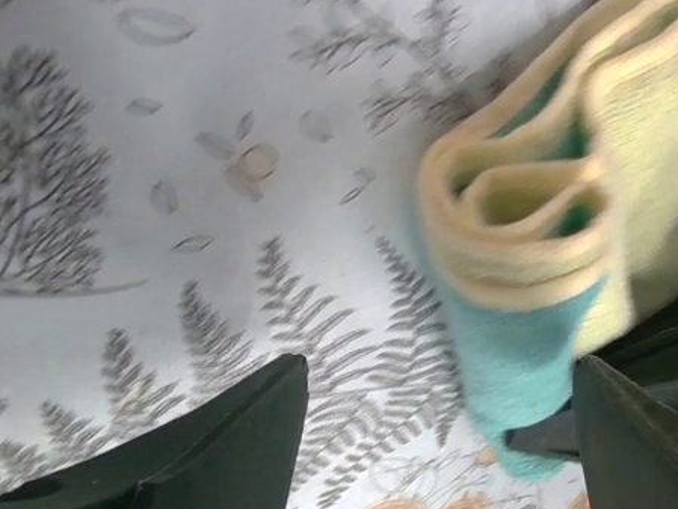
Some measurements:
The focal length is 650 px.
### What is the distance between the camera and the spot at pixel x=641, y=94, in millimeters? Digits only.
154

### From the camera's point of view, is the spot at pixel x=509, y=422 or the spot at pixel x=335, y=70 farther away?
spot at pixel x=509, y=422

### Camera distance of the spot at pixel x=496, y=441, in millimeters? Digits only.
210

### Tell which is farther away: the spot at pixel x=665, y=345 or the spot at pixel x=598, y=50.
spot at pixel x=665, y=345

